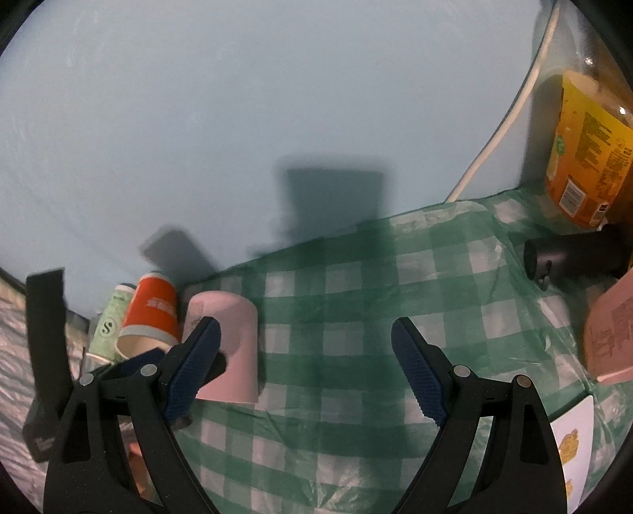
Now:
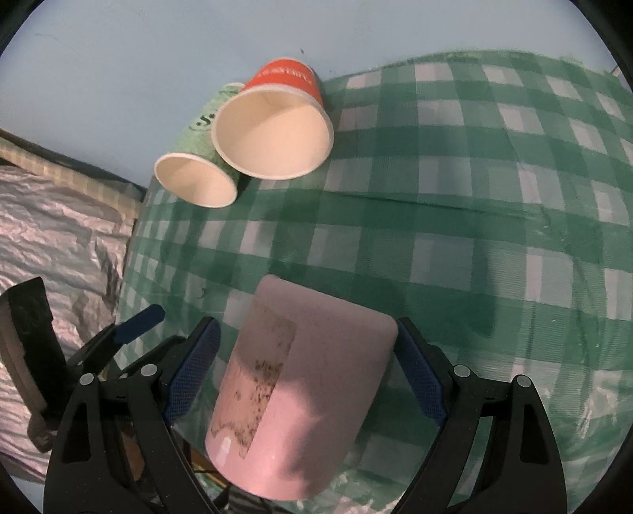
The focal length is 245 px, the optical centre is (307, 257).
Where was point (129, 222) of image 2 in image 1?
[79, 348]
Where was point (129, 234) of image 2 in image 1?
[80, 358]
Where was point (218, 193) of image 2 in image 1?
hidden
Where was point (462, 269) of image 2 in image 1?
[220, 441]
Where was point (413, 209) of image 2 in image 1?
[201, 406]
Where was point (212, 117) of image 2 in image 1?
[110, 325]
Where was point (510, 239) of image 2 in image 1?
[243, 431]
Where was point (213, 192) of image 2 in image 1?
hidden
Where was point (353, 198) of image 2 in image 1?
hidden
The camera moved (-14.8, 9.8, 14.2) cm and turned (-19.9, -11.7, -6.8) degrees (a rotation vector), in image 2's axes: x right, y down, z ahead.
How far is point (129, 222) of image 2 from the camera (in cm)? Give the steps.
Same point in image 1: (79, 348)
Lens distortion: too large to triangulate
Depth by eye ≈ 51.8 cm
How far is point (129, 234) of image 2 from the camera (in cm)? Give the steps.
Same point in image 1: (80, 358)
Lens distortion: too large to triangulate
Depth by eye ≈ 52.4 cm
